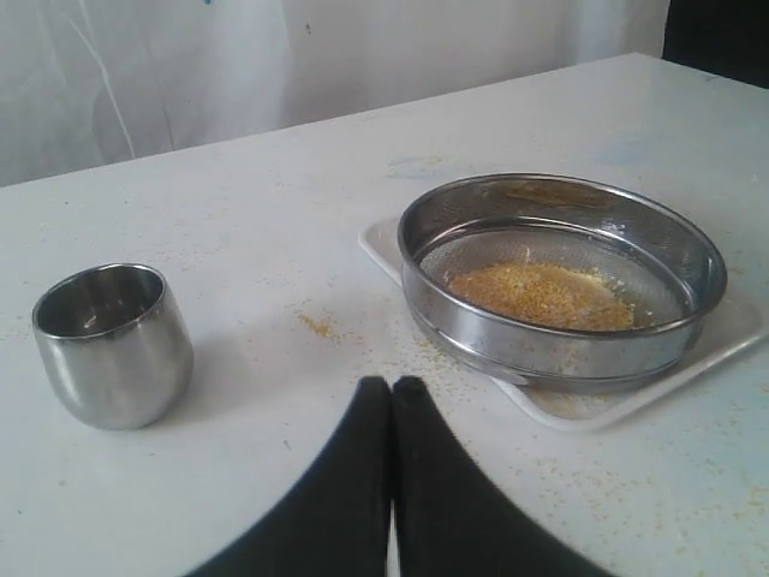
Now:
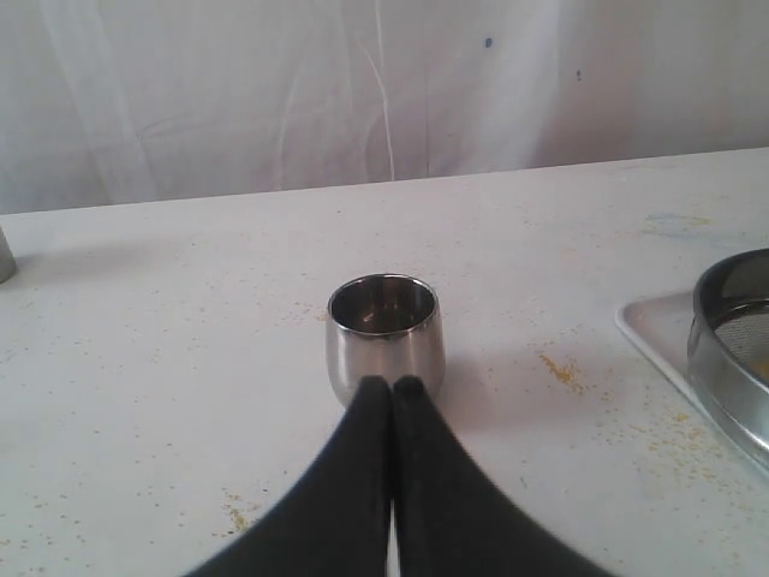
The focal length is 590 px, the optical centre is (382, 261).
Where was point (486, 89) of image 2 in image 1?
[217, 50]
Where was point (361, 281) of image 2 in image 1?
[71, 281]
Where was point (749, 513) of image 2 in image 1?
[485, 415]
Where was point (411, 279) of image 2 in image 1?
[133, 266]
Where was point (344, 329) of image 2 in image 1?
[56, 339]
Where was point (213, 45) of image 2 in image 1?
out of view
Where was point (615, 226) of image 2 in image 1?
[362, 175]
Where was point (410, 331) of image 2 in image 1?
[137, 322]
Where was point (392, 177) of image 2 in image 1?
[132, 154]
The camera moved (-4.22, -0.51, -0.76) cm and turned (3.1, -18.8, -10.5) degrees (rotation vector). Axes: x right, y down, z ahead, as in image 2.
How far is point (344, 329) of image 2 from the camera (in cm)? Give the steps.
In image 1: (56, 339)
Lens distortion: small
Without the rotation = (56, 339) rotated by (-3.1, 18.8, 10.5) degrees = (265, 323)
Disparity in x = 265 − 344 = -79 px
Pixels from centre = 265 − 382 = -117 px
Depth = (focal length × move right − pixels from centre × move ahead) / disparity = (590 × (-4.22) − (-117) × (-0.76)) / (-79) = (-2489.8 − 88.92) / (-79) = -2578.72 / (-79) = 32.6 cm
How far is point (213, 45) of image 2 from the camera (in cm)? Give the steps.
In image 1: out of view, so can't triangulate
Depth ≈ 70.5 cm
